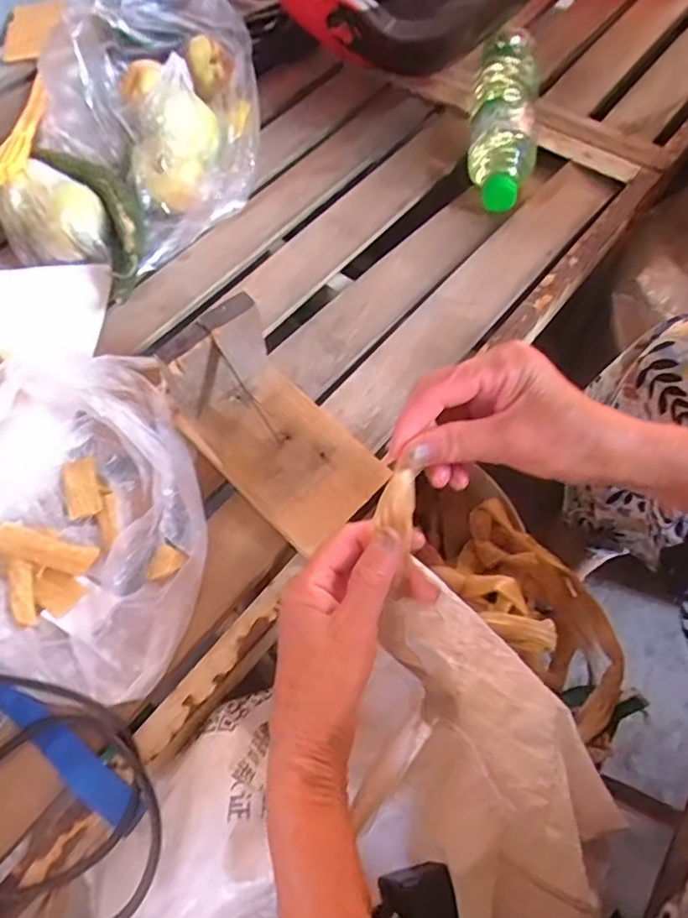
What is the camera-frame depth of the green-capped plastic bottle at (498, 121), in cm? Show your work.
Opposite edges: (512, 28), (497, 214)
Actual size parallel to the image plane ≈ 19.0 cm
Apparent size = √((512 − 497)² + (214 − 28)²) = 187 px
Focal length ≈ 600 px
Depth = focal length × actual size / apparent size = 600 × 19.0 / 187 = 61.0 cm
